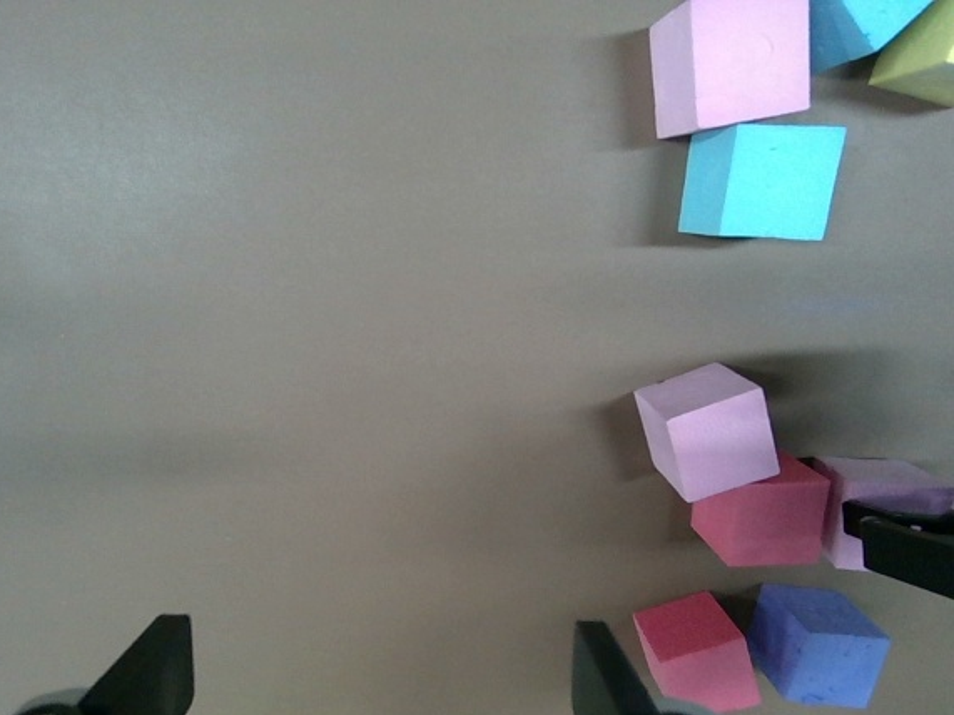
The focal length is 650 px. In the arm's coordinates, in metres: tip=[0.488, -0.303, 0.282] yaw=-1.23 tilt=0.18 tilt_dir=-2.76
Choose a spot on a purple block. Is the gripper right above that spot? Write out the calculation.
Purple block: at (884, 483)
Spot straight below the gripper: (404, 388)
Gap right in the image ~ 0.287 m
Gap up in the image ~ -0.047 m
Image right, in the arm's axes = (cos(yaw), sin(yaw)) = (cos(-1.23), sin(-1.23)) = (0.334, -0.942)
Image up, in the arm's axes = (-sin(yaw), cos(yaw)) = (0.942, 0.334)
Move = gap right * image right + gap up * image up = 0.287 * (0.334, -0.942) + (-0.047) * (0.942, 0.334) = (0.052, -0.286) m
New position = tip + move = (0.488, -0.303) + (0.052, -0.286) = (0.540, -0.589) m
Distance to move = sqrt(0.052**2 + (-0.286)**2) = 0.291 m
Lined up (within 0.02 m)? 0.291 >= 0.02, so no
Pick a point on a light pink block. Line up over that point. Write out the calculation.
Light pink block: at (729, 59)
Spot straight below the gripper: (404, 388)
Gap right in the image ~ 0.176 m
Gap up in the image ~ 0.187 m
Image right, in the arm's axes = (cos(yaw), sin(yaw)) = (cos(-1.23), sin(-1.23)) = (0.334, -0.942)
Image up, in the arm's axes = (-sin(yaw), cos(yaw)) = (0.942, 0.334)
Move = gap right * image right + gap up * image up = 0.176 * (0.334, -0.942) + 0.187 * (0.942, 0.334) = (0.235, -0.103) m
New position = tip + move = (0.488, -0.303) + (0.235, -0.103) = (0.723, -0.406) m
Distance to move = sqrt(0.235**2 + (-0.103)**2) = 0.257 m
Lined up already (within 0.02 m)? 0.257 >= 0.02, so no
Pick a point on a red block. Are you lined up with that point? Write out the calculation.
Red block: at (766, 522)
Spot straight below the gripper: (404, 388)
Gap right in the image ~ 0.229 m
Gap up in the image ~ -0.079 m
Image right, in the arm's axes = (cos(yaw), sin(yaw)) = (cos(-1.23), sin(-1.23)) = (0.334, -0.942)
Image up, in the arm's axes = (-sin(yaw), cos(yaw)) = (0.942, 0.334)
Move = gap right * image right + gap up * image up = 0.229 * (0.334, -0.942) + (-0.079) * (0.942, 0.334) = (0.002, -0.242) m
New position = tip + move = (0.488, -0.303) + (0.002, -0.242) = (0.490, -0.545) m
Distance to move = sqrt(0.002**2 + (-0.242)**2) = 0.242 m
Lined up (within 0.02 m)? 0.242 >= 0.02, so no
